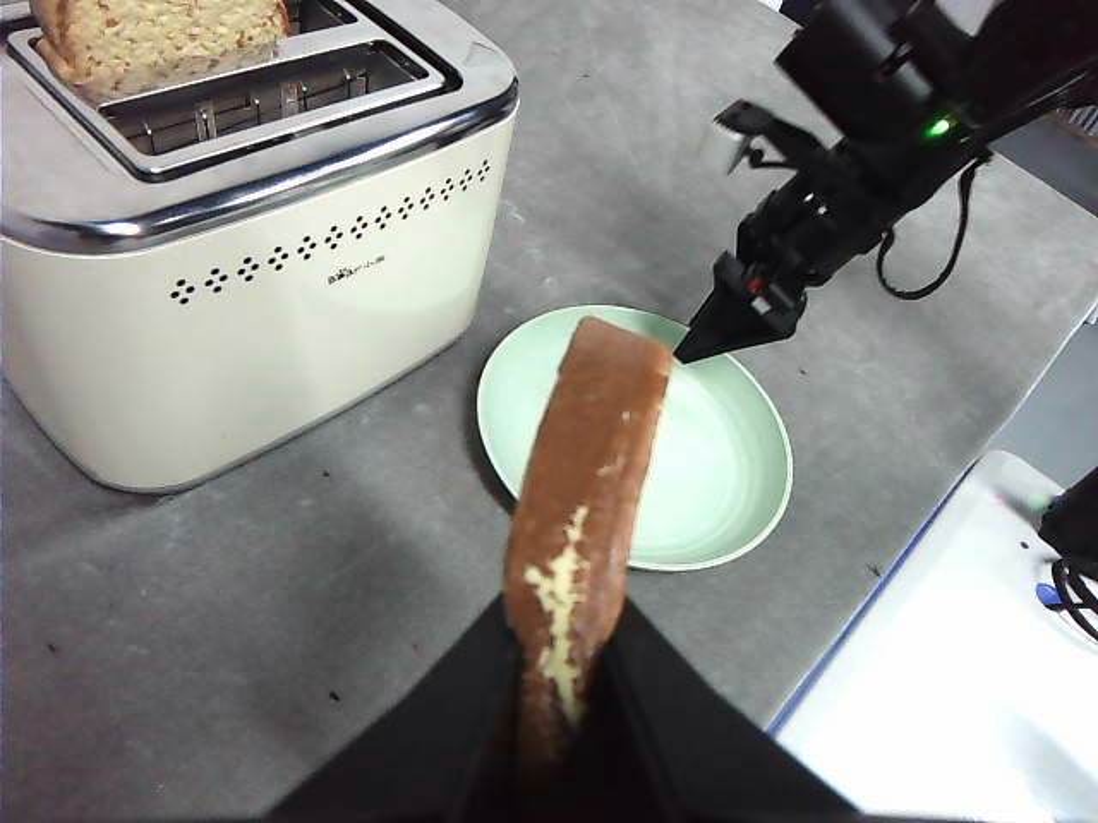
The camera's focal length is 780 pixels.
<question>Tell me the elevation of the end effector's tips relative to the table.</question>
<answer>26.9 cm.</answer>
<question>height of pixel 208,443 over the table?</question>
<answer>4.7 cm.</answer>
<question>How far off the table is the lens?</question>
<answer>38.0 cm.</answer>
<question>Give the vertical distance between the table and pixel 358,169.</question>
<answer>17.9 cm.</answer>
